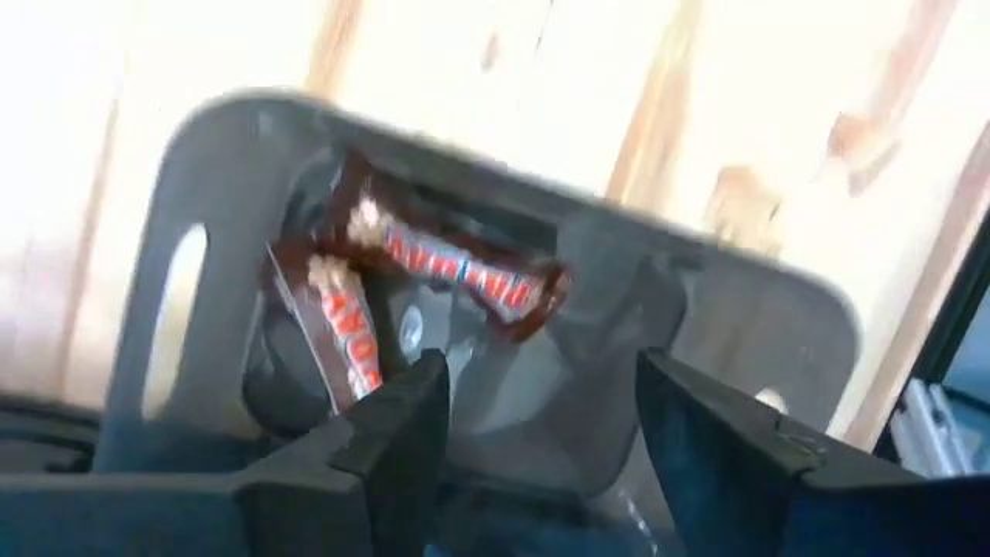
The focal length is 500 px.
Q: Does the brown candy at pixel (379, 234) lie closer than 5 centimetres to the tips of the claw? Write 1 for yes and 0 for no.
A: 0
